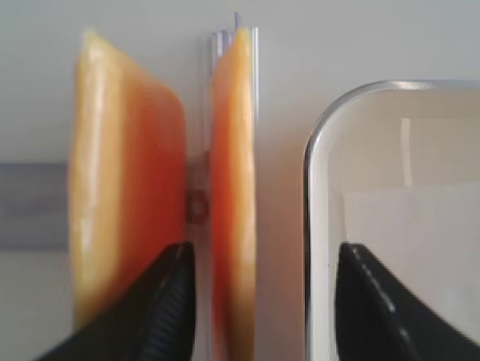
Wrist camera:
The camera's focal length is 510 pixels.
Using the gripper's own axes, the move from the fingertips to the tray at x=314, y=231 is 1.9cm right, 2.7cm down and 6.0cm forward.
